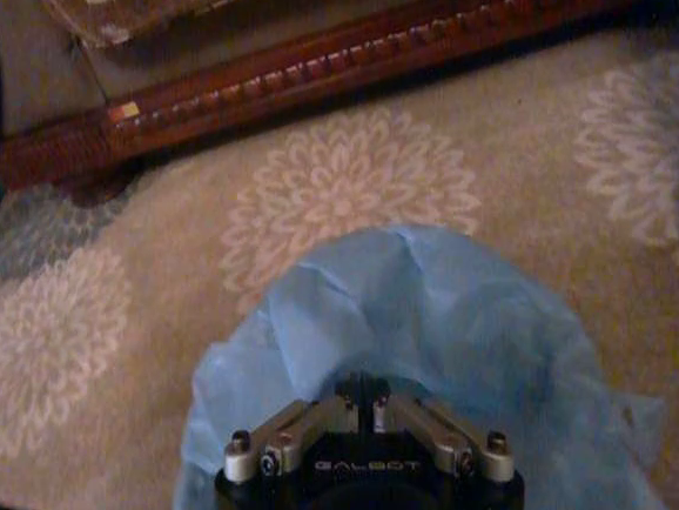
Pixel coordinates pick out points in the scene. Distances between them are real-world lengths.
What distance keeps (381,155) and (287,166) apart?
0.622ft

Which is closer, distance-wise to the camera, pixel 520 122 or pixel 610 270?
pixel 610 270

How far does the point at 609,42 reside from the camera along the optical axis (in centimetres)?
75.3

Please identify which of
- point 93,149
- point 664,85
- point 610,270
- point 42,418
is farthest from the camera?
point 93,149

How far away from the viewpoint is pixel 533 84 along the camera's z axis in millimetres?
738

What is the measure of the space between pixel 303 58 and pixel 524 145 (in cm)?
40.1

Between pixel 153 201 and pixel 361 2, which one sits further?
pixel 153 201

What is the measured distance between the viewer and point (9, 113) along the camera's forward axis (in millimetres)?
693

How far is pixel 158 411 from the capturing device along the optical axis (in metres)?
0.54

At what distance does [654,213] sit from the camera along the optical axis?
0.53 meters

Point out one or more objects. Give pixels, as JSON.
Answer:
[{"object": "garbage bag", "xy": [425, 337]}]

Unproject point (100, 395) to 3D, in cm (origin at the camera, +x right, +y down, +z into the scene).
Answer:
(-36.5, 16.1, 57.3)

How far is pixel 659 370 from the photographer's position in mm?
428

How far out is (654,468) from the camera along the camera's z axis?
1.253 feet

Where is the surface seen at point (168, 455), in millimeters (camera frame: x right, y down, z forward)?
(-227, 200, 500)

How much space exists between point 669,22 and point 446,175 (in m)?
0.51

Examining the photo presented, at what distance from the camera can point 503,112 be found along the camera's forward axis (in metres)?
0.71

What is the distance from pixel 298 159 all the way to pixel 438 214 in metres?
0.30
